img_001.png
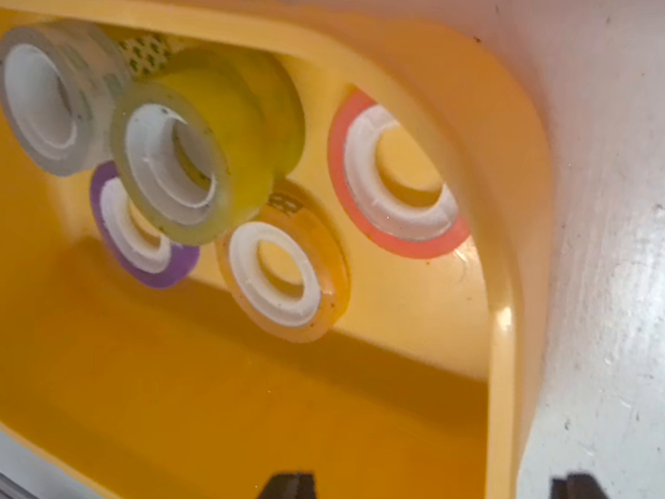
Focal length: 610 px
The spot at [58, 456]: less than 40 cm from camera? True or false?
True

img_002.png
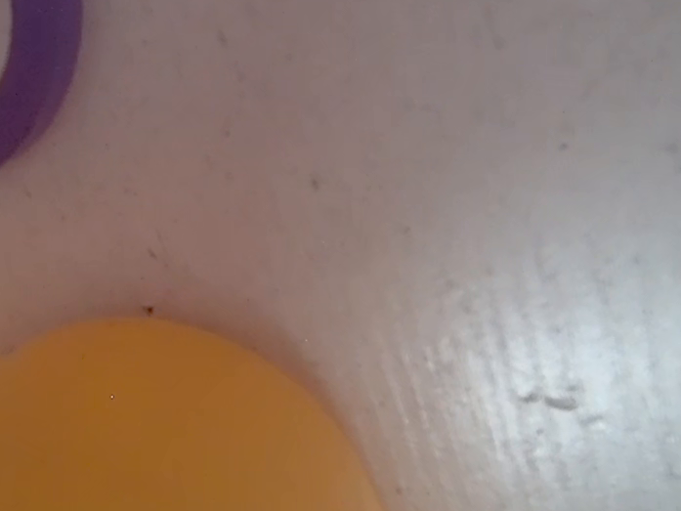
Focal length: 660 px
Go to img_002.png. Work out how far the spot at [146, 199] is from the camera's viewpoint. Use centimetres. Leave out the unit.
10.4

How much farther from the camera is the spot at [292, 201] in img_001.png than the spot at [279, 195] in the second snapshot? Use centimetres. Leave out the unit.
11.9

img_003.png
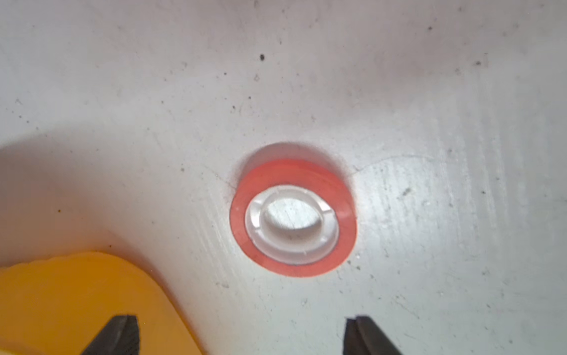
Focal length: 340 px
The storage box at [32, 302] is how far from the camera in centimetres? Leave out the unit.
14.7

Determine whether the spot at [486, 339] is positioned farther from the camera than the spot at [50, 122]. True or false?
True

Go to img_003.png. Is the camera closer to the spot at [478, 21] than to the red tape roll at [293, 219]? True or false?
True

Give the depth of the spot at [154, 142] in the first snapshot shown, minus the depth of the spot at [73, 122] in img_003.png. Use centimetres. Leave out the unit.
5.7

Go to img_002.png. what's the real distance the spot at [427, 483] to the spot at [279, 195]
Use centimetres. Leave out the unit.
5.4

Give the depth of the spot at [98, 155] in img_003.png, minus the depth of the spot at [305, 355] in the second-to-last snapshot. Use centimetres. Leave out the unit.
3.8

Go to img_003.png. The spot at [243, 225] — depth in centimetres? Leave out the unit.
15.1

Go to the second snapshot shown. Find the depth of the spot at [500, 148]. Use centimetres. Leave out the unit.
9.9

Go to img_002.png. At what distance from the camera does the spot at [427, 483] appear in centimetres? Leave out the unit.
11.9

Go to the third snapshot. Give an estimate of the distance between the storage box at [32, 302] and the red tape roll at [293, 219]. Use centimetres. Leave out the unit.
12.3

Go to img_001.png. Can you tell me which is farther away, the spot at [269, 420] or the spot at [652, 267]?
spot at [269, 420]

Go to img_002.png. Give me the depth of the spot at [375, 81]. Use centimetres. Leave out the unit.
9.7

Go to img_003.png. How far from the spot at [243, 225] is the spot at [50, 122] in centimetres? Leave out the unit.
9.9

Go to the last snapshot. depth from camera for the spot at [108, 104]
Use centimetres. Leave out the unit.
13.7

